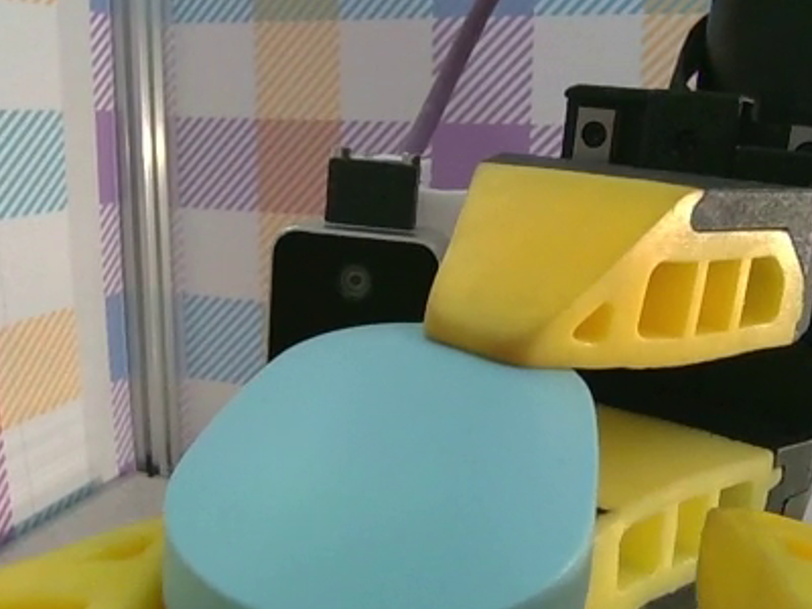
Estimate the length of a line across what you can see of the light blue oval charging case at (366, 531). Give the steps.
Actual size ~ 3.6 cm
Opposite edges: (167, 531), (591, 531)
Apparent size = 591 - 167 = 424 px
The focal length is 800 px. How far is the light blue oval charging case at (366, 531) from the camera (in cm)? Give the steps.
Depth = focal length * actual size / apparent size = 800 * 3.6 / 424 = 6.8 cm
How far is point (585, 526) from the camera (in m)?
0.068
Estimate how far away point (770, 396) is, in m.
0.156
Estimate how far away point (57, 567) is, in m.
0.073
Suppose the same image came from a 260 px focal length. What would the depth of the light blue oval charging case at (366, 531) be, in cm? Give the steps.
Depth = focal length * actual size / apparent size = 260 * 3.6 / 424 = 2.2 cm
